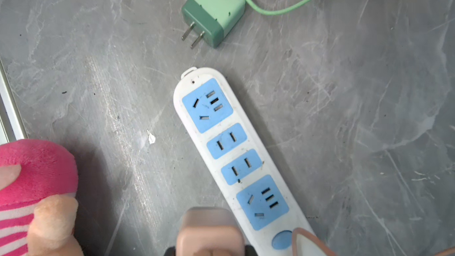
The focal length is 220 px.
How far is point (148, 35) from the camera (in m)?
0.225
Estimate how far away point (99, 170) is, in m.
0.227
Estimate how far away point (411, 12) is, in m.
0.210
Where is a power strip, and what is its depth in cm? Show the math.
Position in the image: (223, 135)
Opposite edges: (220, 189), (272, 160)
Size in pixels = √((272 - 220)² + (189 - 160)²) = 60 px
Real size ≈ 5.0 cm
Depth = focal length × real size / size in pixels = 220 × 5.0 / 60 = 18.3 cm
